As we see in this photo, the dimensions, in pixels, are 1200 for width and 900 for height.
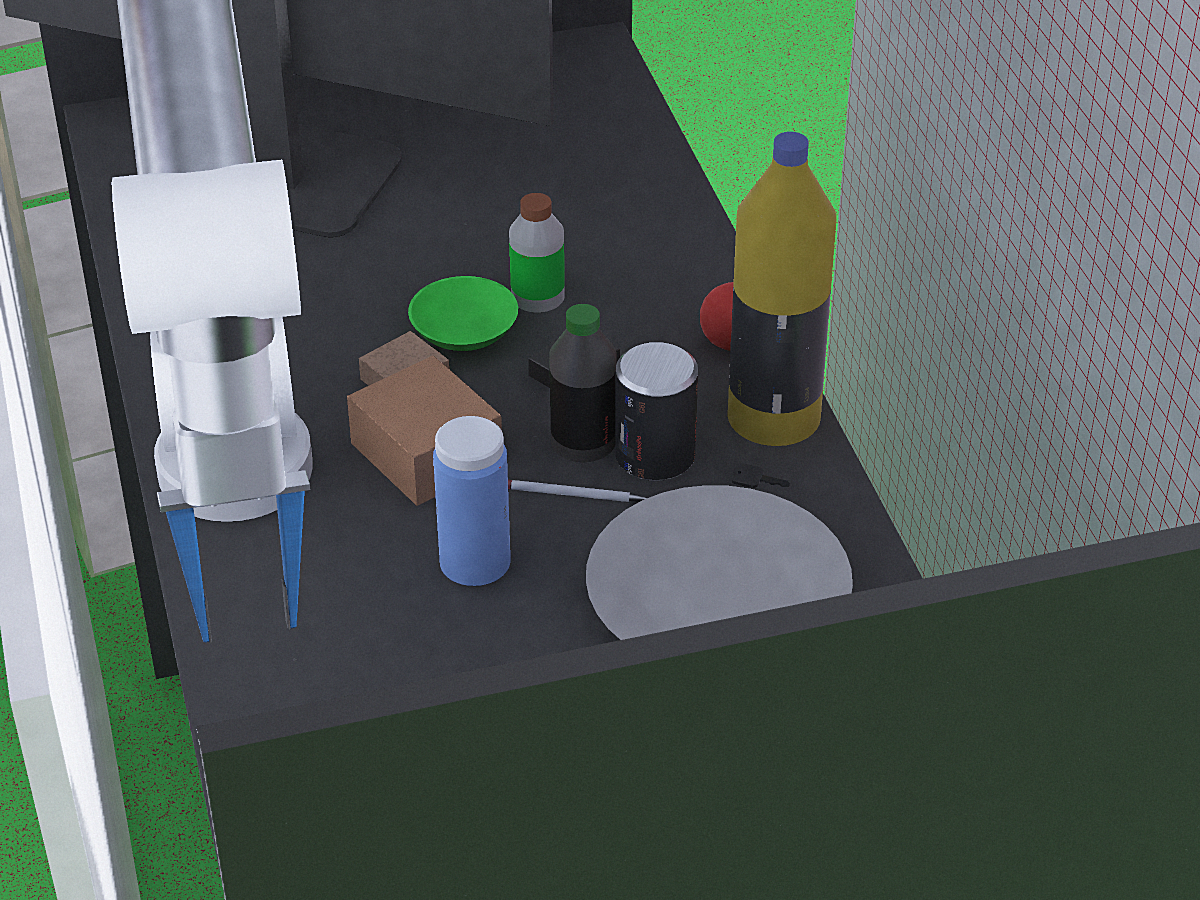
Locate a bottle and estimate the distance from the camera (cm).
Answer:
(582, 388), 218.5 cm

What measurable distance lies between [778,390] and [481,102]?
17.94 inches

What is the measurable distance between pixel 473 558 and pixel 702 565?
204mm

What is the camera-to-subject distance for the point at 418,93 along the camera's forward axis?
2444mm

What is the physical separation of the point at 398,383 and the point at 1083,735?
91.7 cm

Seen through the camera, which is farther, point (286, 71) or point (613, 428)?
point (286, 71)

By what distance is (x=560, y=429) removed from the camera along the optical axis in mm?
2229

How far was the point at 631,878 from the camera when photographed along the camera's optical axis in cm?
146.3

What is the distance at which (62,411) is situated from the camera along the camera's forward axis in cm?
324.0

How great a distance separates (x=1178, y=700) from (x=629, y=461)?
31.67 inches

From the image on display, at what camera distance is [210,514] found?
7.139 feet

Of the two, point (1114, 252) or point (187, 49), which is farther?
point (1114, 252)

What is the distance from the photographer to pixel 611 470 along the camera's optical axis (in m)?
2.237

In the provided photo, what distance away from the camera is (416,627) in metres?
2.087

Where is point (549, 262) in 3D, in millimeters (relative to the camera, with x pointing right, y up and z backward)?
(-49, 183, -2373)

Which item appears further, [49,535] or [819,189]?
[819,189]

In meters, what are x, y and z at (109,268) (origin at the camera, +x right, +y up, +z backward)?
(-0.498, 0.184, -2.464)

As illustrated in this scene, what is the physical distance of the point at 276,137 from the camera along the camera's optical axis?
2.511 meters
